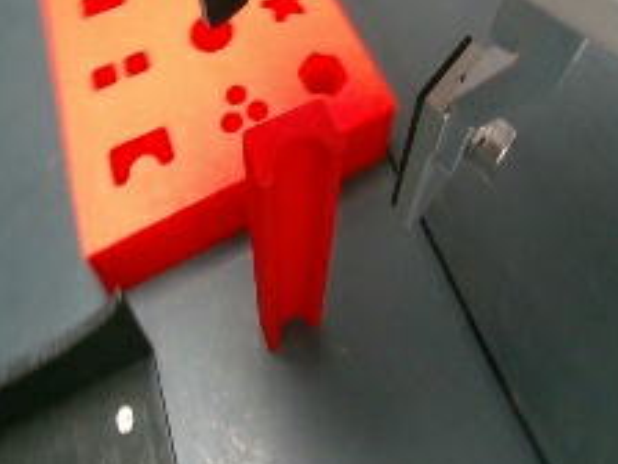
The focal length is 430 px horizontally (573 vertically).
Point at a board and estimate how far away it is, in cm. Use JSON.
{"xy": [150, 81], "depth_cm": 32.5}
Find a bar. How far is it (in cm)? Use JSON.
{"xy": [293, 219], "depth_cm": 21.7}
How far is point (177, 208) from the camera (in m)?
0.277
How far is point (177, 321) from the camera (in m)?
0.296
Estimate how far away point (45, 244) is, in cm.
32.0
